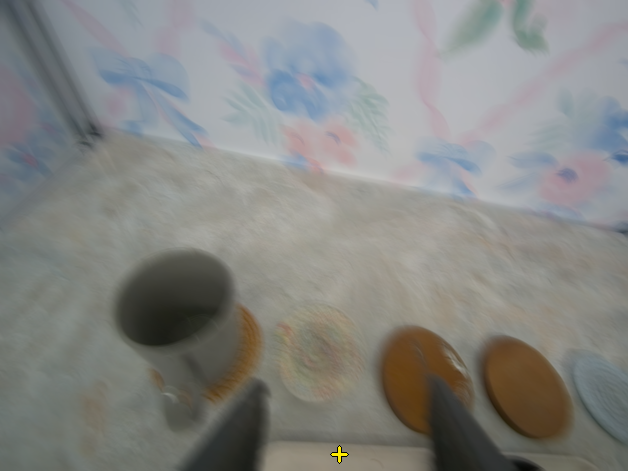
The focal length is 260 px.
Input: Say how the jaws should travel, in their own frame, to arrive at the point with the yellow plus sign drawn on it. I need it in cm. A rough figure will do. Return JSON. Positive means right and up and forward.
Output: {"right_cm": 0, "up_cm": -20, "forward_cm": 8}
